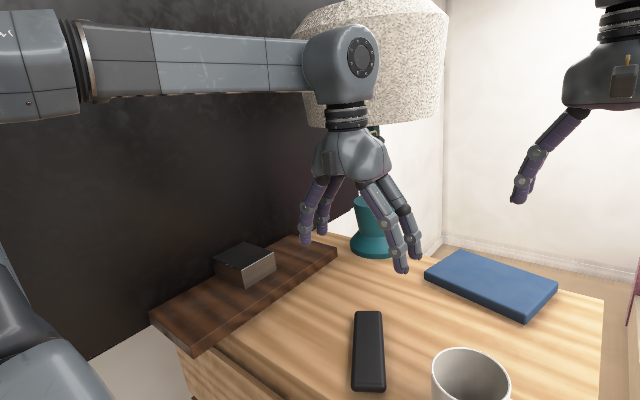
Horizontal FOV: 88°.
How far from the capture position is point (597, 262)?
258.2 centimetres

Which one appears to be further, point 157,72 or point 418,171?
point 418,171

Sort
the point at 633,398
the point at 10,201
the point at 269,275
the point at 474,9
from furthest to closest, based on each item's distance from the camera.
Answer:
1. the point at 474,9
2. the point at 633,398
3. the point at 269,275
4. the point at 10,201

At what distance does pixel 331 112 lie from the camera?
17.09 inches

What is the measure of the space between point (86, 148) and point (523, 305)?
845 millimetres

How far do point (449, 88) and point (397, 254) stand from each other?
2856 mm

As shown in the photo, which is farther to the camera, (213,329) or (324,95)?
(213,329)

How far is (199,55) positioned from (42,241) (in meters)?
0.448

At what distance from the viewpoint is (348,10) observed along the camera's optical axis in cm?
62.5

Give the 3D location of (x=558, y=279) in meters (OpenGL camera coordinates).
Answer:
(1.895, -0.632, -2.620)

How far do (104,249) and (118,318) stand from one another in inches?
5.86

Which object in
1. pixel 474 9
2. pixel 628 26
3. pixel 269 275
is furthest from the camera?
pixel 474 9

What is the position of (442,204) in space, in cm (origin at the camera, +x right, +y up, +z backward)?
(121.1, -4.4, -325.9)

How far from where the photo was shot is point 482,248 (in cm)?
312.2

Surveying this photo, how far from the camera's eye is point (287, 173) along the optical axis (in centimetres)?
97.1

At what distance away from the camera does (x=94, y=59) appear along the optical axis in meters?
0.308

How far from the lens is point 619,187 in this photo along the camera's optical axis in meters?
2.357

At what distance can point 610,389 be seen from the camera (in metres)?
1.710

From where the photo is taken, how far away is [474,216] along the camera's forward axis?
3091 millimetres

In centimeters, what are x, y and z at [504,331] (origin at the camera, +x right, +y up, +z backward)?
(33.1, -23.6, -59.2)

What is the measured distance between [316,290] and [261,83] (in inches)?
20.03

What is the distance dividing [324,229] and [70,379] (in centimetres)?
46.4

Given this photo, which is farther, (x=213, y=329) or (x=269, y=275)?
(x=269, y=275)
